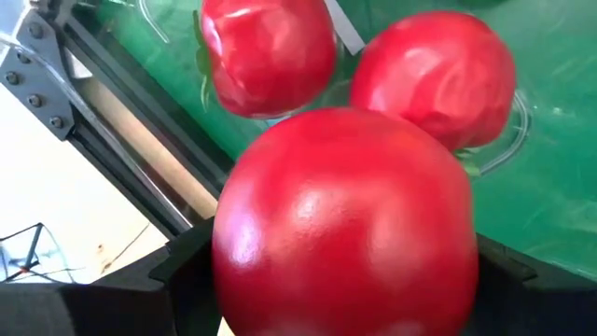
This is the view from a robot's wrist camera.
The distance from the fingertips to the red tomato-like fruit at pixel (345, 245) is 0.052 metres.
